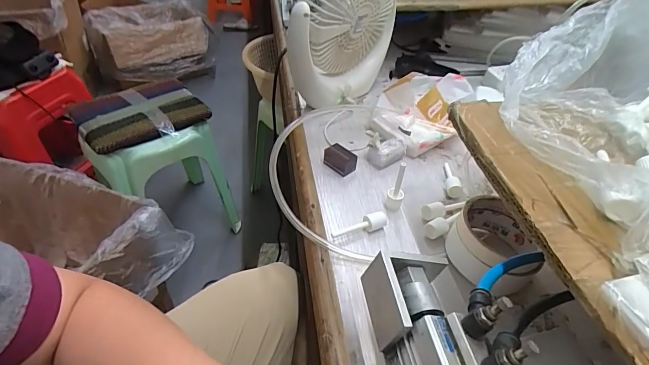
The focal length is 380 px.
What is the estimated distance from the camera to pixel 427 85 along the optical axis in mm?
568

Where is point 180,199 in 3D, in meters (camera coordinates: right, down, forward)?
(-0.564, 0.065, 1.478)

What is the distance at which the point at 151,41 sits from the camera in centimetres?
194.7

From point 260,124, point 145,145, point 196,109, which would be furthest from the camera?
point 260,124

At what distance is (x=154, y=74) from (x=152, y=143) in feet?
3.885

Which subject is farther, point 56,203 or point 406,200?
point 56,203

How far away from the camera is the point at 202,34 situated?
6.371 feet

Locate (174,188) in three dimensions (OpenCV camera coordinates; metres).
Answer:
(-0.599, 0.025, 1.507)

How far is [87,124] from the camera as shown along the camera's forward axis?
3.191 ft

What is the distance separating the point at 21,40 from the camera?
113.9cm

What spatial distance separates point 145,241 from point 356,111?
0.480 metres

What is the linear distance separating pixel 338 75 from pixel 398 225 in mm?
281

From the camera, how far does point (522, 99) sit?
360 mm

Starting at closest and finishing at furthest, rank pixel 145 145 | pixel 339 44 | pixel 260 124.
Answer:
pixel 339 44 < pixel 145 145 < pixel 260 124

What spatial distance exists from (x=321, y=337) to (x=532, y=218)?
0.193 meters

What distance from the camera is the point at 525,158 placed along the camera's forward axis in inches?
11.82

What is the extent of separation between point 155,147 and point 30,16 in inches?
45.51

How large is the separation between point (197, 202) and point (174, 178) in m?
0.139

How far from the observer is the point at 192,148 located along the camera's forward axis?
1.024 metres

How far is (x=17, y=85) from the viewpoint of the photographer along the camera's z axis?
107.2cm

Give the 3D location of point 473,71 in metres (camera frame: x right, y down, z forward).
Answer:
(0.291, -0.217, 0.737)

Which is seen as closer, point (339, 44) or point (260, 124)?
point (339, 44)

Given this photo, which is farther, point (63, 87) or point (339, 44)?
point (63, 87)
